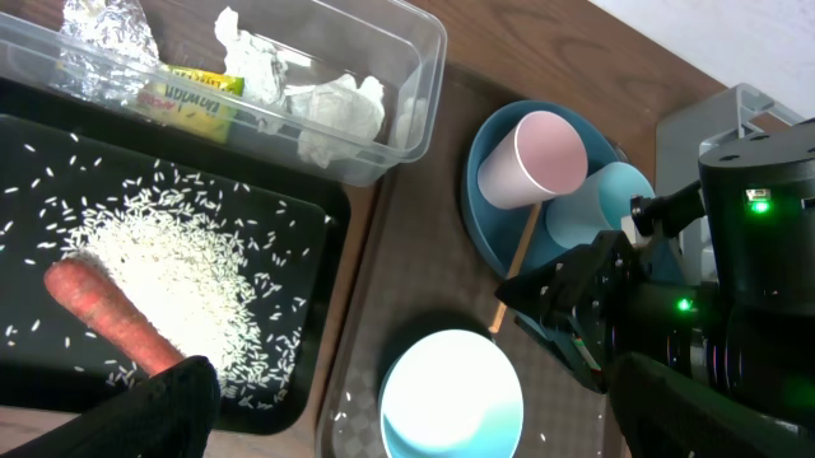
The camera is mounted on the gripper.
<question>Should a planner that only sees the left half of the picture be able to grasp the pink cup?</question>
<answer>no</answer>
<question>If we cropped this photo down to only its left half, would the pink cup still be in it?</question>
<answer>no</answer>
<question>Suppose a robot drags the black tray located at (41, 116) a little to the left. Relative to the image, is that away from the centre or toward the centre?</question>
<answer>away from the centre</answer>
